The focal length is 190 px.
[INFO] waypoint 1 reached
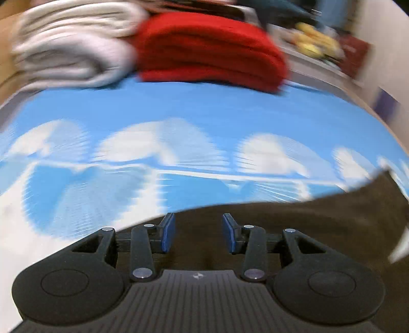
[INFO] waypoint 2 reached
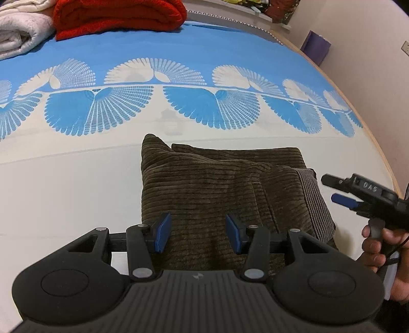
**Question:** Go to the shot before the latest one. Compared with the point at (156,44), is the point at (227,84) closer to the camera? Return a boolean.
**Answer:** False

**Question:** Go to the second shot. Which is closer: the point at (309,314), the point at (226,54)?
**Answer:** The point at (309,314).

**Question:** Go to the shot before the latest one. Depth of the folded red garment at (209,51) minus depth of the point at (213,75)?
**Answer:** Around -8.9 cm, I think.

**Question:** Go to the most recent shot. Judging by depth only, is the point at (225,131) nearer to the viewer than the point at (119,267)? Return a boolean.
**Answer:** False

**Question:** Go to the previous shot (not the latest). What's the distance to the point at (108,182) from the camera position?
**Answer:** I'd say 31.0 cm.

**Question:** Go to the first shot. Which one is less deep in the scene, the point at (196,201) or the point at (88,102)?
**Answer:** Looks like the point at (196,201).

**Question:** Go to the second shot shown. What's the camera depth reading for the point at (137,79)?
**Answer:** Roughly 44.3 cm.

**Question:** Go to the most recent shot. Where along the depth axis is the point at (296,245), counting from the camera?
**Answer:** Roughly 7.4 cm from the viewpoint.

